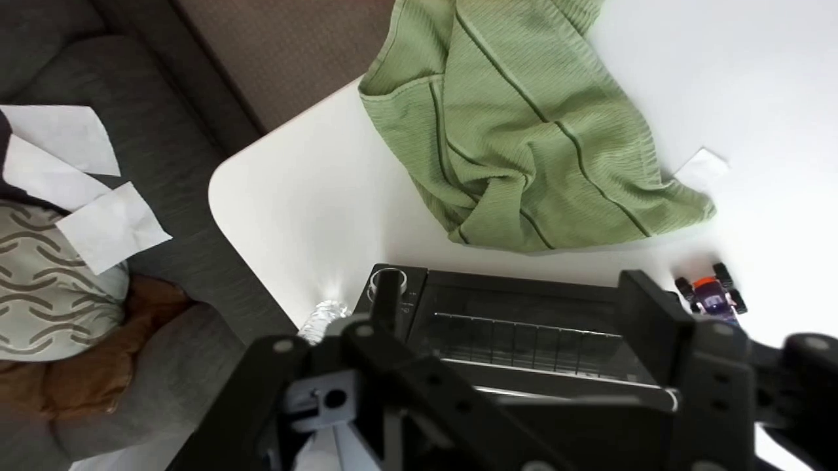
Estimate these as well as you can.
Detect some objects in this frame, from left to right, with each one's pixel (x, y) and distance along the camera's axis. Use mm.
white paper napkin: [28, 167], 1087 mm
patterned beige pillow: [53, 307], 1110 mm
white paper napkin: [76, 135], 1067 mm
brown pillow: [91, 381], 1145 mm
white paper napkin: [119, 224], 1157 mm
dark gray sofa: [169, 118], 1130 mm
clear plastic bottle: [313, 330], 632 mm
black toaster oven: [507, 336], 528 mm
green cloth towel: [510, 128], 490 mm
purple toy car: [717, 296], 507 mm

